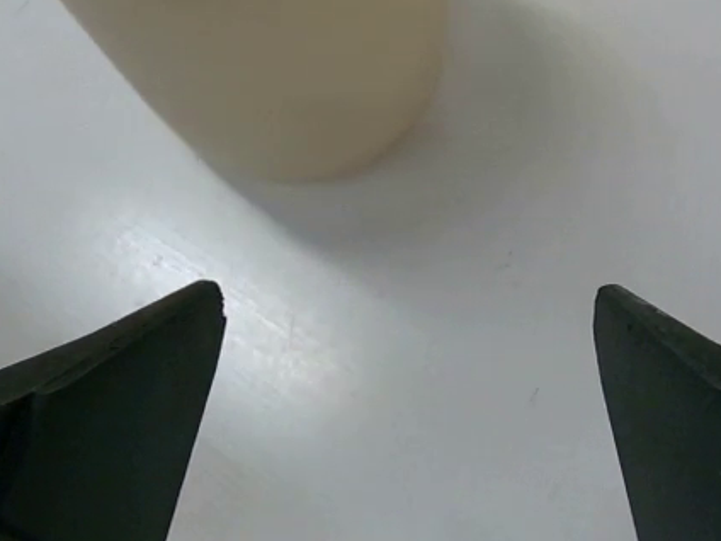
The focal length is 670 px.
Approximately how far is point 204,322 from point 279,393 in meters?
0.290

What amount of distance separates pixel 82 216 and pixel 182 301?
1.242 ft

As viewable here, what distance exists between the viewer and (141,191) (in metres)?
0.477

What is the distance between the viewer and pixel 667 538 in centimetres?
10.3

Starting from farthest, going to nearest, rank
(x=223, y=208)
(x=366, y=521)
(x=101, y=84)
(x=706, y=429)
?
(x=101, y=84)
(x=223, y=208)
(x=366, y=521)
(x=706, y=429)

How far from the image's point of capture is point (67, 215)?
1.567ft

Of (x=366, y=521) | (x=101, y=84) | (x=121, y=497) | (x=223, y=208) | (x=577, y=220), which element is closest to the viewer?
(x=121, y=497)

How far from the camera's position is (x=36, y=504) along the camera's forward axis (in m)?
0.087

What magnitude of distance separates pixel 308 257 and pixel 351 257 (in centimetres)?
2.8

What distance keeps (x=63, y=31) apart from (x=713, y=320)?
518 millimetres

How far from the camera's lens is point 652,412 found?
0.108 metres

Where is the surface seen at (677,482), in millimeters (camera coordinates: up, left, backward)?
(-32, -47, -97)

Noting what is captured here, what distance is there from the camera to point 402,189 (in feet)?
1.496

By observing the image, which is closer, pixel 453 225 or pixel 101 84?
pixel 453 225

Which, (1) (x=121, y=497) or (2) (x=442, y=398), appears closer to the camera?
(1) (x=121, y=497)

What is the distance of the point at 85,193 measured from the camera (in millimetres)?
481

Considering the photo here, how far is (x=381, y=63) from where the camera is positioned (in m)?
0.354

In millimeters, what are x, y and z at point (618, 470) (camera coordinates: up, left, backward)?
(-118, -152, -388)

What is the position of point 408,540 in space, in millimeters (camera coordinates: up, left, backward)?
(-153, -28, -393)

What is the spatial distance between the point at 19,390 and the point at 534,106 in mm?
430

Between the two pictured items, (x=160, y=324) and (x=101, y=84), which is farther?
(x=101, y=84)

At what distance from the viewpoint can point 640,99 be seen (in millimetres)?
457

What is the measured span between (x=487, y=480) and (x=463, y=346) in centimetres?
8.0
